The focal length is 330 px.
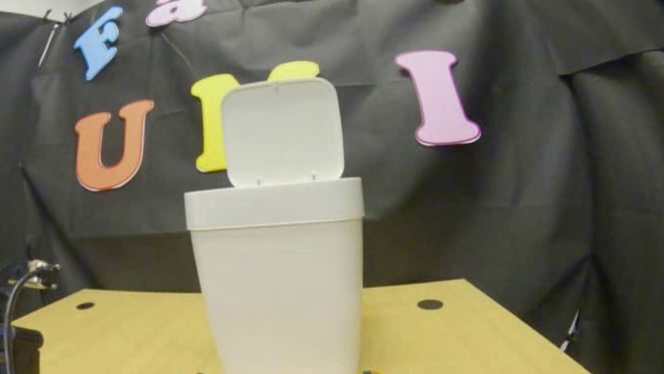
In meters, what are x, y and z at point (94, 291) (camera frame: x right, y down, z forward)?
(-0.737, 0.340, 0.732)

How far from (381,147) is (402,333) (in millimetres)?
475

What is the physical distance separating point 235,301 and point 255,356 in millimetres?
90

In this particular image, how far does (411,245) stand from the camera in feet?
2.460

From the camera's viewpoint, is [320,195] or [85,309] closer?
[320,195]

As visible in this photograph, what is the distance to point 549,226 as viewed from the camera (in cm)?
71.2

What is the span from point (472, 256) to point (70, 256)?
121.7 cm

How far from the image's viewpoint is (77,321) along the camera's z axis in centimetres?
49.4

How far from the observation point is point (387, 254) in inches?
29.58

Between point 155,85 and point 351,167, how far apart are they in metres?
0.647

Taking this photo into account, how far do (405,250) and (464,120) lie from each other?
391 mm

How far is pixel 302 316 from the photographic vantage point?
0.325 metres

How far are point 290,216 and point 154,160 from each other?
2.167 ft

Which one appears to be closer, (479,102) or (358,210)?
(358,210)

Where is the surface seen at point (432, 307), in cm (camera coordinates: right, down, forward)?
(21.7, 26.8, 58.8)

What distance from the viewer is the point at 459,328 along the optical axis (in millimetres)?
476

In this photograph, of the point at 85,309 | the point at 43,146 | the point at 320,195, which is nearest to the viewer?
the point at 320,195

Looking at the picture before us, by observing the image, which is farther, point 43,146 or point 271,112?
point 43,146

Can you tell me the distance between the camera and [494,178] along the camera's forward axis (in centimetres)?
73.5

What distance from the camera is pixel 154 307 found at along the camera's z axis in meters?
0.632

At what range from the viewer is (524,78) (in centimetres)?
72.7

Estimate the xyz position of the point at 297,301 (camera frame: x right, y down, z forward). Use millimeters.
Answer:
(-35, 140, 323)

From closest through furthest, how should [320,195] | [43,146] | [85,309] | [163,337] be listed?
[320,195]
[163,337]
[85,309]
[43,146]
